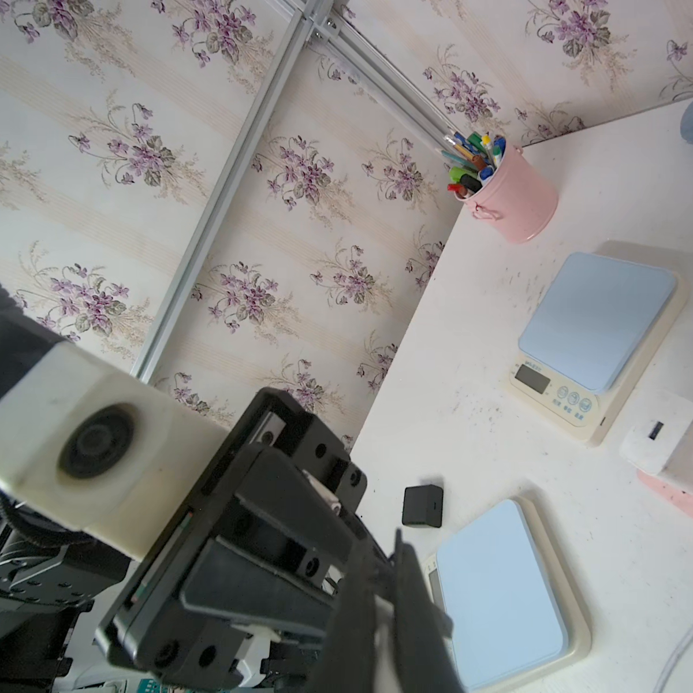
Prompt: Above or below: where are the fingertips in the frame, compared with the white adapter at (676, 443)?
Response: below

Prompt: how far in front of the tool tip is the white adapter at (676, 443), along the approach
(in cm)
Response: ~14.1 centimetres

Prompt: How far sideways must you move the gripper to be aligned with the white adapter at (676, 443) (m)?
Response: 0.193 metres to the right

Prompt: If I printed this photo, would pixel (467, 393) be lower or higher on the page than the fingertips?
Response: higher

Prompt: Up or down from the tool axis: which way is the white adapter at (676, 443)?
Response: down

